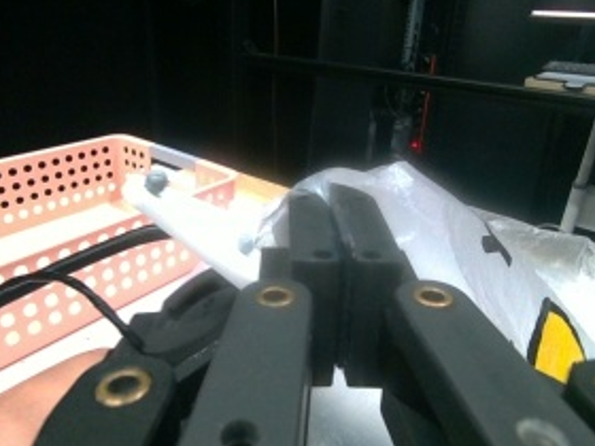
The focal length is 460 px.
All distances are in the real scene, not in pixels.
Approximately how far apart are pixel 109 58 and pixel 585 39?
61.91 inches

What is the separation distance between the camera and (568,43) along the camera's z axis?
5.358 ft

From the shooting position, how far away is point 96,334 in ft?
1.148

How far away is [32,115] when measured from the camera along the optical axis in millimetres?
1134

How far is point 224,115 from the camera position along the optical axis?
61.47 inches

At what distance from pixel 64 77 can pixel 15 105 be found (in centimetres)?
14.0

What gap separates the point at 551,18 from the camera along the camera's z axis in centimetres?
134.6

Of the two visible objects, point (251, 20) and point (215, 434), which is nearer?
point (215, 434)

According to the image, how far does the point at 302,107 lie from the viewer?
1.499m

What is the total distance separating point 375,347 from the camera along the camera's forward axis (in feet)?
0.273

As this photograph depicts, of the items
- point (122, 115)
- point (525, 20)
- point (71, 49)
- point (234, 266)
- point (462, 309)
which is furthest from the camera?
point (525, 20)

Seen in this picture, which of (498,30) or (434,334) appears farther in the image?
(498,30)

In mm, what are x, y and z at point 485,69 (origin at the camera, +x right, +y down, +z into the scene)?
(755, -619, 1844)

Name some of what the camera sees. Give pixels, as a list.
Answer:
- bag [445,211]

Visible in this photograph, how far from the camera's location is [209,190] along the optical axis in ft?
1.338

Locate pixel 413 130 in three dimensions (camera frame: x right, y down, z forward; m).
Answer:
(0.510, -0.408, 2.035)

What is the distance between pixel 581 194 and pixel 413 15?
3.260 ft

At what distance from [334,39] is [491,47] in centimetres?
76.1
